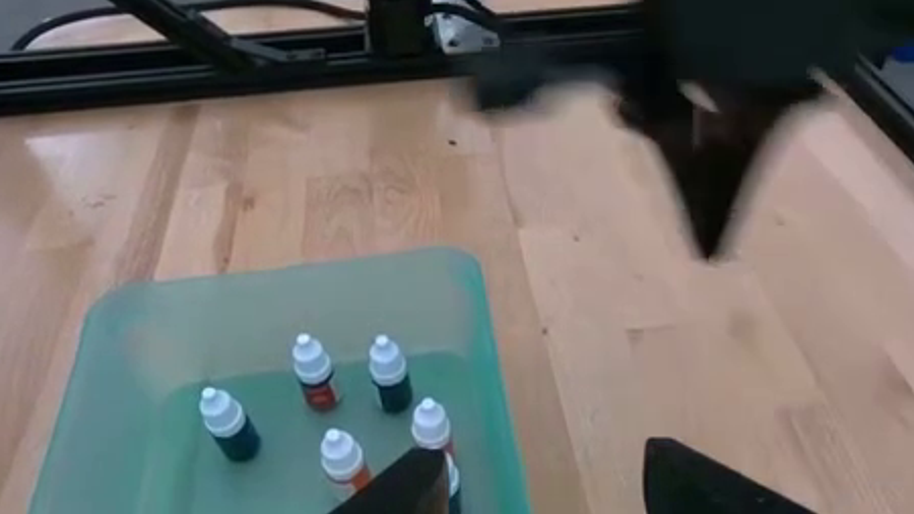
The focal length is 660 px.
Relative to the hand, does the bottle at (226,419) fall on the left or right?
left

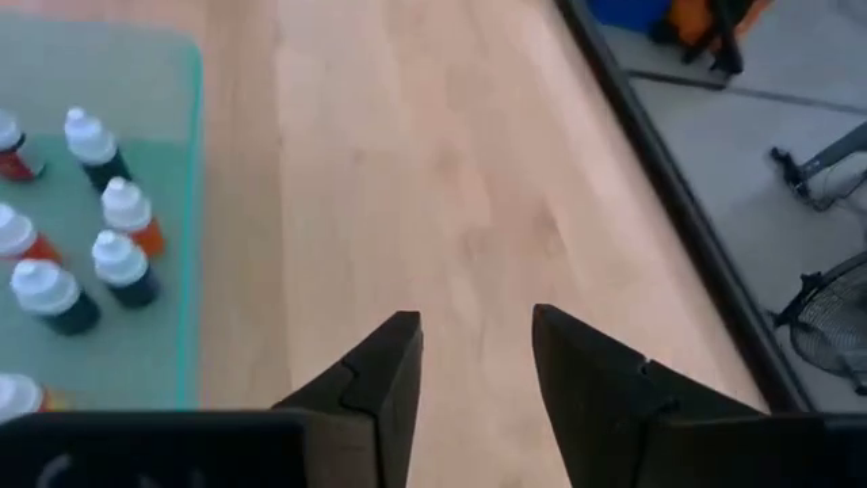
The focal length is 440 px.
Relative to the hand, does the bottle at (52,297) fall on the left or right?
left

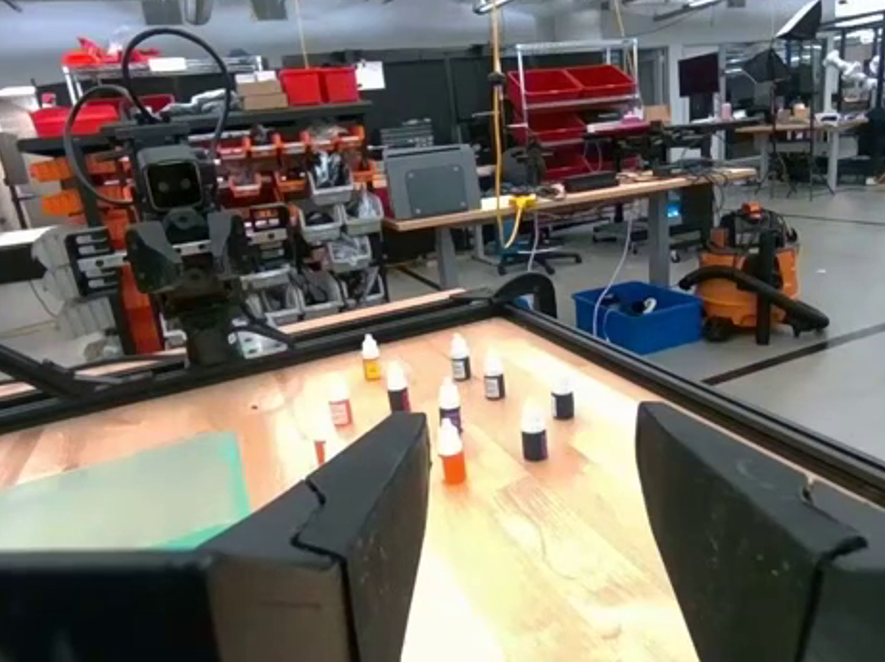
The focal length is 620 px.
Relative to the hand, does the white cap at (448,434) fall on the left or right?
left

